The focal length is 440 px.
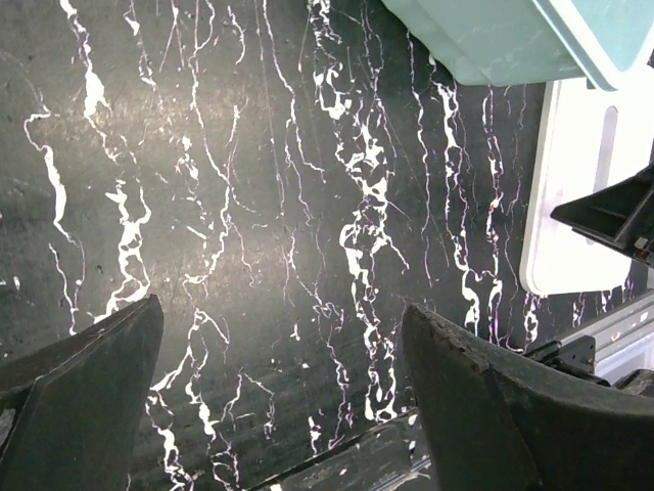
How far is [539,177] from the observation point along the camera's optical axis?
0.528 m

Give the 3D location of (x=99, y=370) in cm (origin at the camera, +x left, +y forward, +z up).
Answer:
(5.1, 9.4, -2.8)

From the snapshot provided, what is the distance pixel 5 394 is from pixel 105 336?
36 millimetres

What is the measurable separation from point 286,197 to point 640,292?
62.4cm

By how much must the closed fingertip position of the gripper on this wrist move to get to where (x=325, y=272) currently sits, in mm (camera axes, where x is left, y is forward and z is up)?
(-14, 249, -5)

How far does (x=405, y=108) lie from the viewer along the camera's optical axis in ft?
1.371

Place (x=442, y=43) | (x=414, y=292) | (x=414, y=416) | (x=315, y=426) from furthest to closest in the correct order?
(x=414, y=416), (x=414, y=292), (x=315, y=426), (x=442, y=43)

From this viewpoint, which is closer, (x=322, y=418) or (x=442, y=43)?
(x=442, y=43)

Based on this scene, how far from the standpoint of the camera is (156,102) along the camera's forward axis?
0.300m

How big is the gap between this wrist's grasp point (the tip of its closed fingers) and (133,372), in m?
0.051

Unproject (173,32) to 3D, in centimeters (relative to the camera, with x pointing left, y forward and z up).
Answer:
(10.7, 29.9, 14.9)

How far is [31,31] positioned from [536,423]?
32.4 cm

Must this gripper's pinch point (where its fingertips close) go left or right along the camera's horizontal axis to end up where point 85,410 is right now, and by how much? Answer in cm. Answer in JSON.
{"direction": "left", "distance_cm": 3.4}

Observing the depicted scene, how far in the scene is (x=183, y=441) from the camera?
348mm

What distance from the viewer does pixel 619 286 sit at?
674 mm

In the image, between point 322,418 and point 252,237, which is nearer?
point 252,237

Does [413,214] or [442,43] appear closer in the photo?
[442,43]

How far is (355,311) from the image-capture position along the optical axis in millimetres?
422

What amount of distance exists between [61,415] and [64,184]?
0.244m

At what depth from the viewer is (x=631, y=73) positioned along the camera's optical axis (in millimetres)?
334

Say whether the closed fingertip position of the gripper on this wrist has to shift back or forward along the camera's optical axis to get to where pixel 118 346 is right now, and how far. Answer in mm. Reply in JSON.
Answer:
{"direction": "back", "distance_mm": 43}

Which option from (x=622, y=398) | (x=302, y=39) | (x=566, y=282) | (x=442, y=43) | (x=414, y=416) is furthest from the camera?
(x=566, y=282)

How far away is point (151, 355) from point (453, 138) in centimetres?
39.5

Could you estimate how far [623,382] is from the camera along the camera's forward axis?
0.526 metres

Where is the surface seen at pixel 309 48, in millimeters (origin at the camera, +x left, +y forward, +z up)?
(15, 356, 158)

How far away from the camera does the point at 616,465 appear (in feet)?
0.191

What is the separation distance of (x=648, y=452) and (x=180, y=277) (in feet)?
1.021
